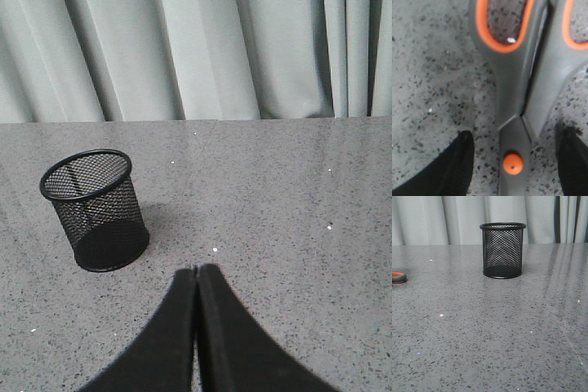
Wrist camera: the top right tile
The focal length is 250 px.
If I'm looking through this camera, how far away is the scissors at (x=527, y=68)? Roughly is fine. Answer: The scissors at (x=527, y=68) sits about 12 centimetres away.
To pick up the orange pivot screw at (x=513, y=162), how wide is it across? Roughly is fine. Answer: Something like 1 centimetre.
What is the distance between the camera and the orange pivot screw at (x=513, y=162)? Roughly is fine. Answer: 12 centimetres, roughly.
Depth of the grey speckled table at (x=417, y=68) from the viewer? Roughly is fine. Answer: 13 centimetres.
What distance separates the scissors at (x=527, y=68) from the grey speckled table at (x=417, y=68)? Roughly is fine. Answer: I'd say 6 centimetres.
